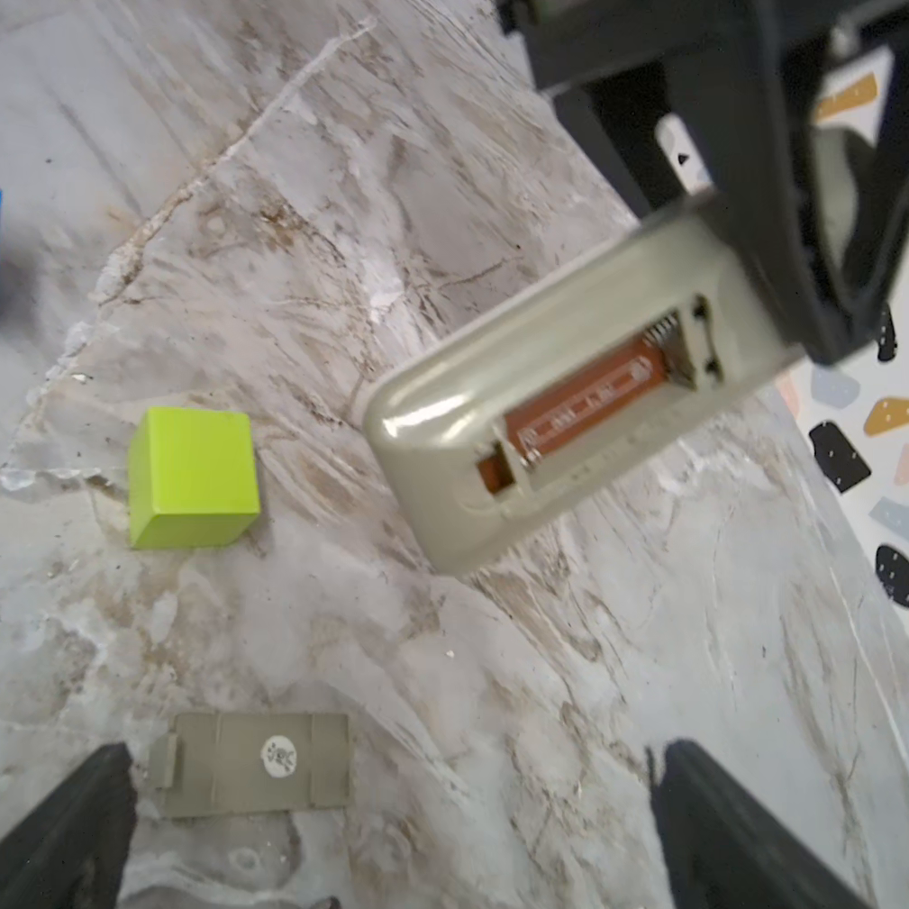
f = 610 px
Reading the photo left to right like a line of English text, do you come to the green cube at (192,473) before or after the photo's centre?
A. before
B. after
A.
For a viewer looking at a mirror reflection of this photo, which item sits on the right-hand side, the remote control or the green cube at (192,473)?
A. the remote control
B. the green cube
B.
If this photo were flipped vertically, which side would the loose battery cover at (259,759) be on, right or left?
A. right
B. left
B.
